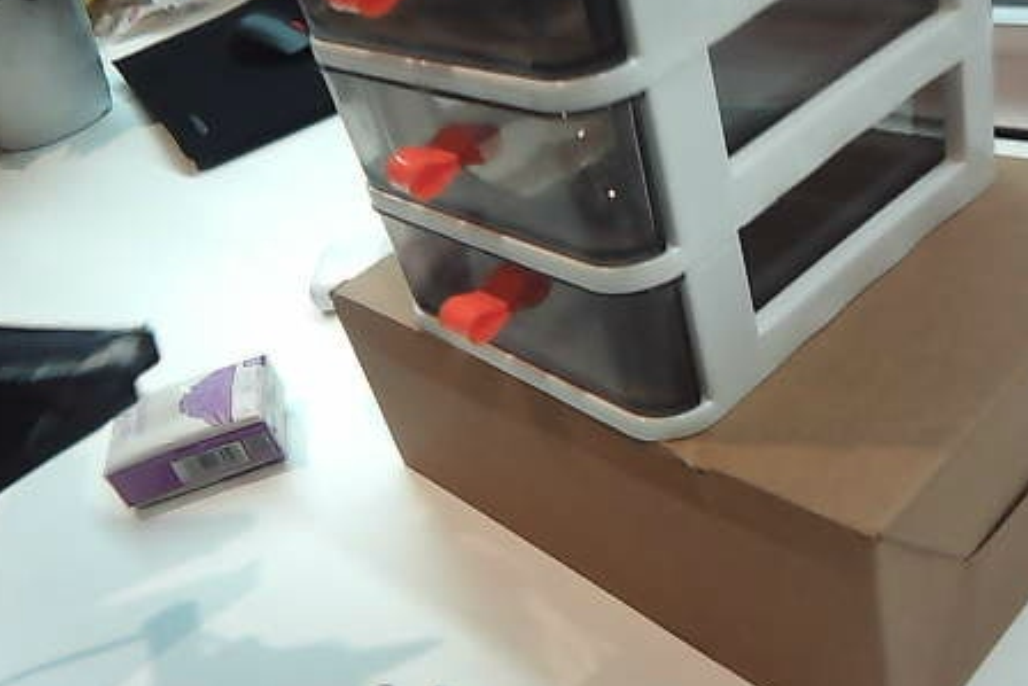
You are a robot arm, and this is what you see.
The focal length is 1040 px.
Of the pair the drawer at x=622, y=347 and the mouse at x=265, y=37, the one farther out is the mouse.
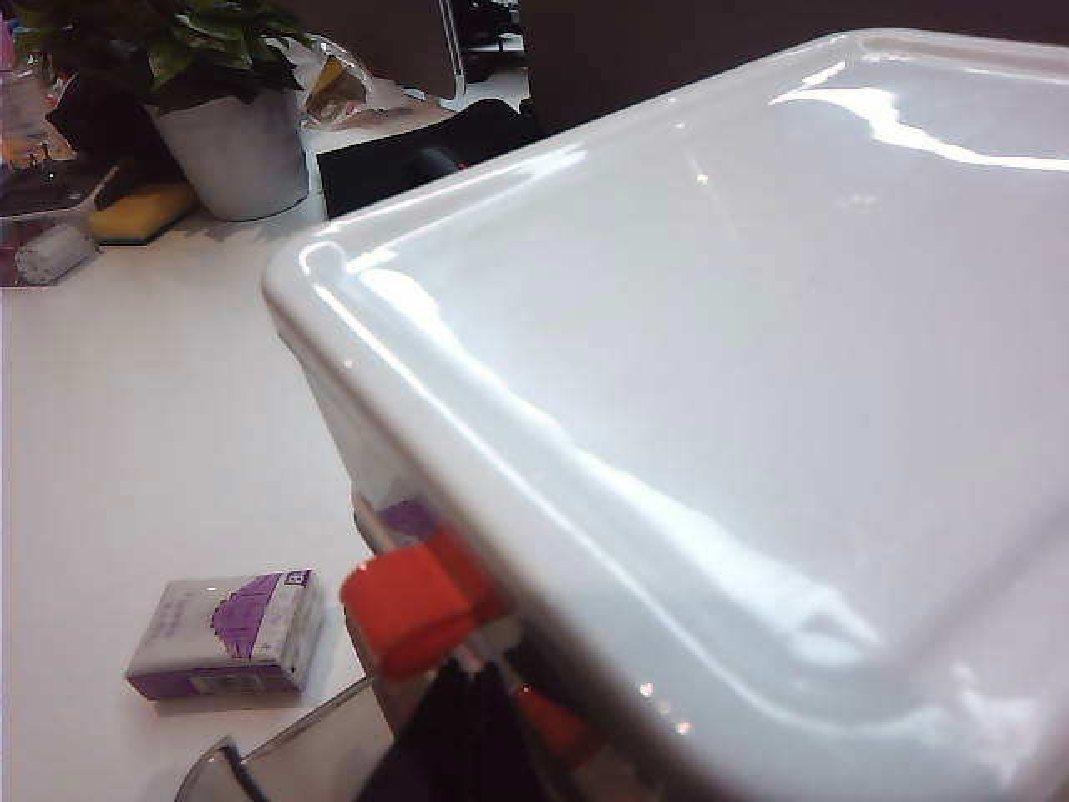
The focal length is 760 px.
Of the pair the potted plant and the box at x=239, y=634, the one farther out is the potted plant.
